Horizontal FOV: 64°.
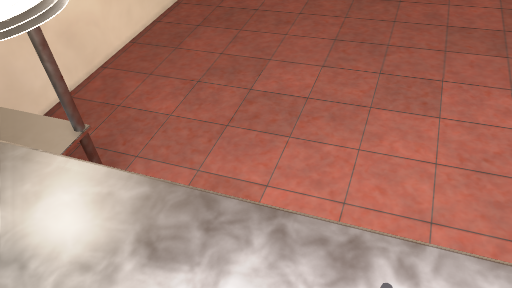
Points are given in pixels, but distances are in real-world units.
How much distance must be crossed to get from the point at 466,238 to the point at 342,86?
42.68 inches

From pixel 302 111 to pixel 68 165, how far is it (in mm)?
1630

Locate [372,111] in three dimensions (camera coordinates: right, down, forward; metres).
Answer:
(0.606, -0.169, 2.149)

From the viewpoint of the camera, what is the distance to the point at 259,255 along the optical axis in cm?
52.2

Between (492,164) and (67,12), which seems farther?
(67,12)

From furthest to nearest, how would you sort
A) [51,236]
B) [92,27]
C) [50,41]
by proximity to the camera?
[92,27] → [50,41] → [51,236]

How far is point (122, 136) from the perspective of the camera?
2154 millimetres

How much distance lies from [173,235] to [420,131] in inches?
67.82

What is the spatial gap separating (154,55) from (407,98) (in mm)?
1631

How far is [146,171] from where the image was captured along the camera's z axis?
6.383 feet

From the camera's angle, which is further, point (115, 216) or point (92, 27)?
point (92, 27)

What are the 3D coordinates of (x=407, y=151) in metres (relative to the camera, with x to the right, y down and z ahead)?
(0.701, 0.035, 1.911)

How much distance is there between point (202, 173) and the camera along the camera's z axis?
1.907 metres

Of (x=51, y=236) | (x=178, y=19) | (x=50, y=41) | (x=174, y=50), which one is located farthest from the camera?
(x=178, y=19)

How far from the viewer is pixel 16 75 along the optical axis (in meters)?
2.141

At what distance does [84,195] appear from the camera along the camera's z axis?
0.623 metres

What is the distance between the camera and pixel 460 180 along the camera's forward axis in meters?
1.758

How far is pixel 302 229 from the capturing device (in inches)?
21.52

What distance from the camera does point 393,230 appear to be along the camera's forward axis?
5.240 ft

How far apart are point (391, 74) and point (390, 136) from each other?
552 millimetres

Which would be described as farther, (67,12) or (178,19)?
(178,19)

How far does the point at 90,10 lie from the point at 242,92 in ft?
3.582

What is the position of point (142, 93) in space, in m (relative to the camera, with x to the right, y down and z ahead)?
(-0.670, -0.298, 2.440)
